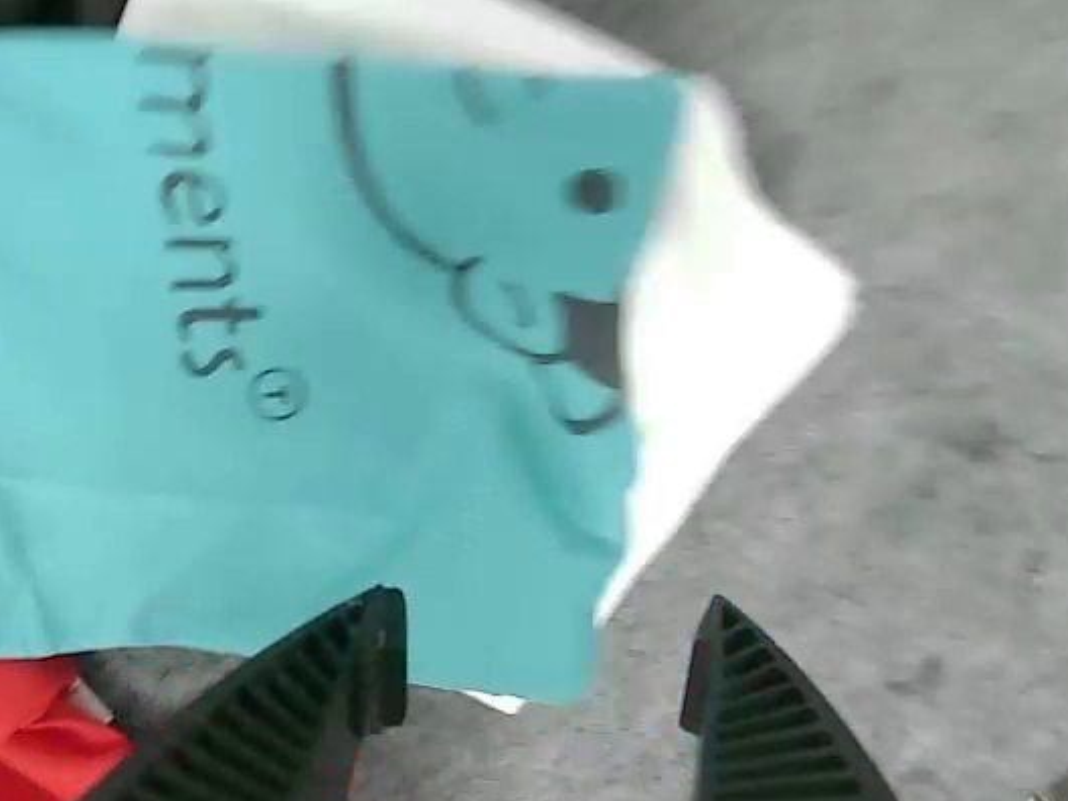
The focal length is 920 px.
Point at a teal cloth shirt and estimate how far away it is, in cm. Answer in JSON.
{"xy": [245, 334], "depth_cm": 19.7}
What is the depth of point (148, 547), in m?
0.211
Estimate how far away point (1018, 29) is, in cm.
23.4
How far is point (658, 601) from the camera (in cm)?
26.1
